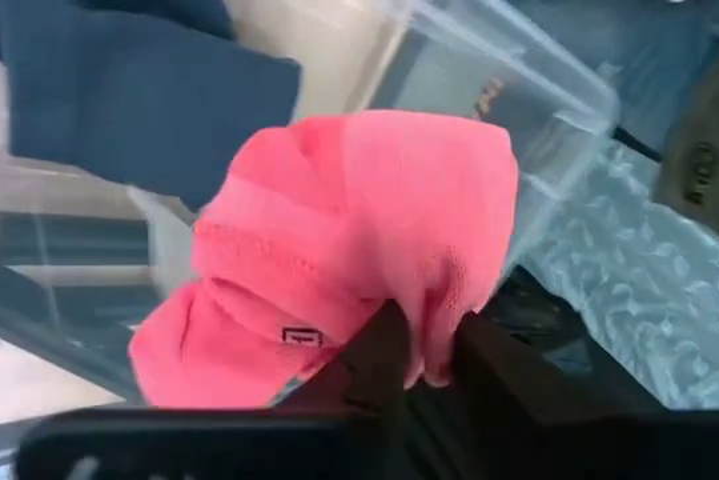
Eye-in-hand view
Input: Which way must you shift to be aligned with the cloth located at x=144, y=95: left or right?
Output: left
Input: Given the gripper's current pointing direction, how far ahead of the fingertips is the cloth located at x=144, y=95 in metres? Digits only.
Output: 0.115
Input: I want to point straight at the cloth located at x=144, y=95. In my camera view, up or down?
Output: up
